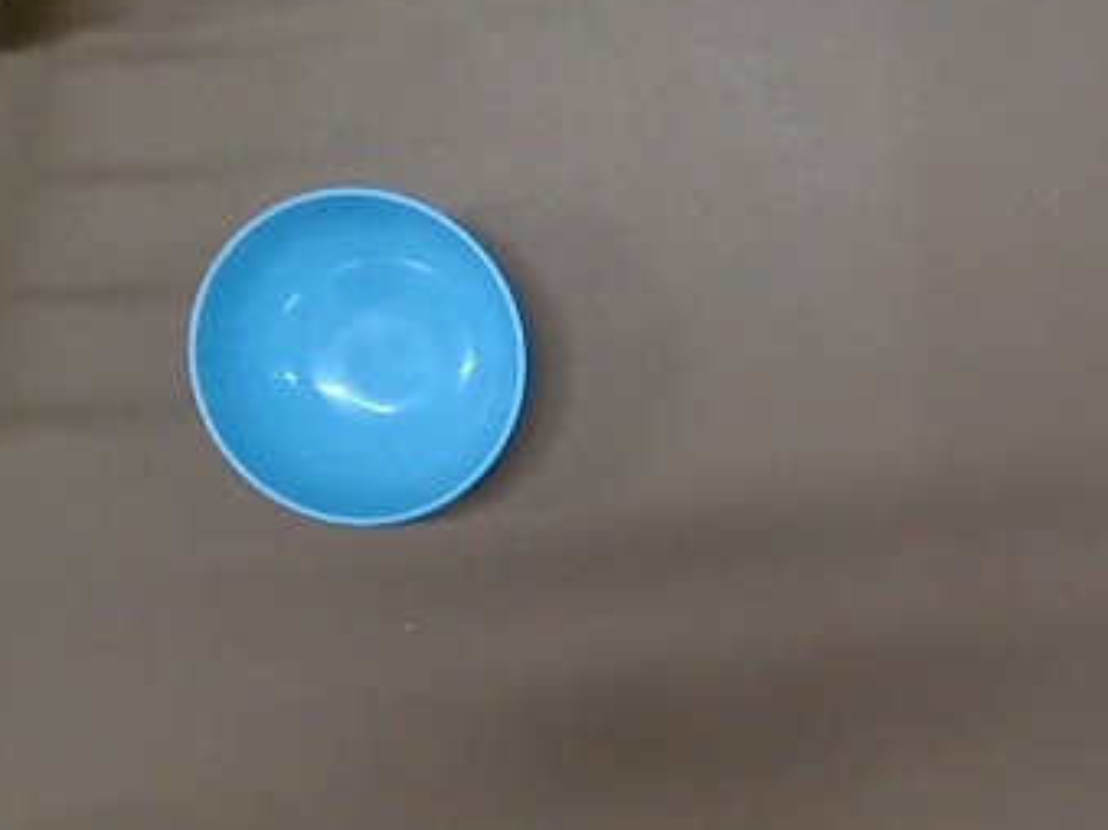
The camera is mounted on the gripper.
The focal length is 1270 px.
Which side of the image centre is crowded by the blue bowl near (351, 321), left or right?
Left.
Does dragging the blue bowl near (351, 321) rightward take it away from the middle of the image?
No.
